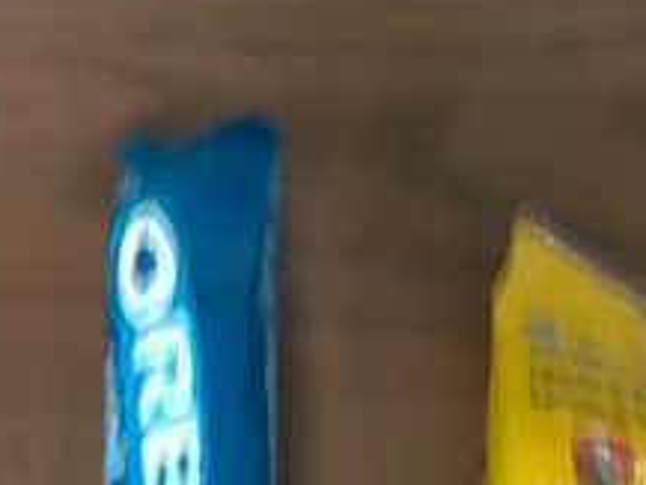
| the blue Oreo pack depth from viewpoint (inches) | 8.5 |
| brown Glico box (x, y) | not found |
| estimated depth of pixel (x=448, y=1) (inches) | 12.0 |
